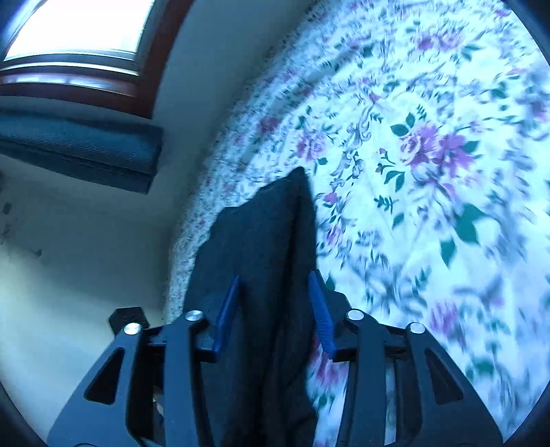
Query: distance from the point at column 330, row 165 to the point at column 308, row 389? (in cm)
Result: 14.9
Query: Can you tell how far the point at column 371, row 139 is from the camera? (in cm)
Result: 11.2
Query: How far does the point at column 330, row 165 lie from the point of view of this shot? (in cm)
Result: 14.0
